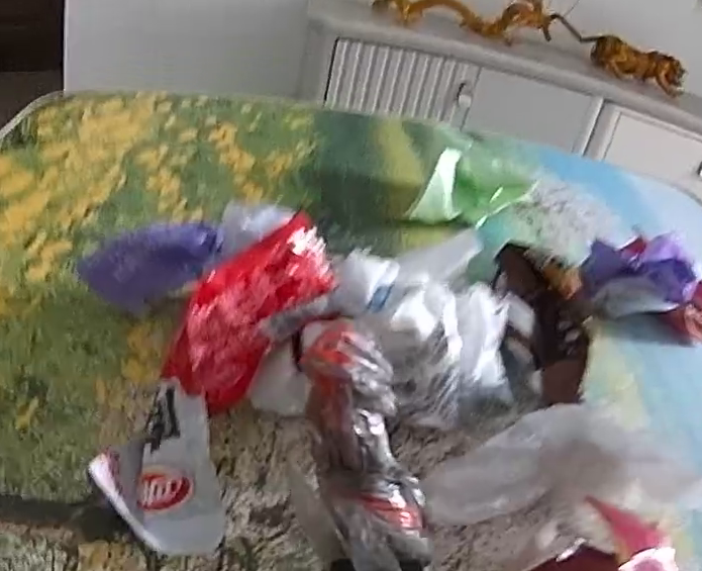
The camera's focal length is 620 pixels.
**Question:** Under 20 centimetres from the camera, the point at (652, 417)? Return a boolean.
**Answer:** False

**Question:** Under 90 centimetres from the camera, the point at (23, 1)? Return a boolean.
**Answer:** False

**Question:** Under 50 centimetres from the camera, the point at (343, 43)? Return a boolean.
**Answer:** False

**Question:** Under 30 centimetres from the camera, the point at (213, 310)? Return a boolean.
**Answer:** True

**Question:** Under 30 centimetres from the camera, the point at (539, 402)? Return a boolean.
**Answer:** True

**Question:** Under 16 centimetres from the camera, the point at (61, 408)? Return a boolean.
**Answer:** False

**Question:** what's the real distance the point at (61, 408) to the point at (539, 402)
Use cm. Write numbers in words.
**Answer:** Nineteen centimetres

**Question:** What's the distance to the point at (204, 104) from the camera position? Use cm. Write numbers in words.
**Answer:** Forty-seven centimetres

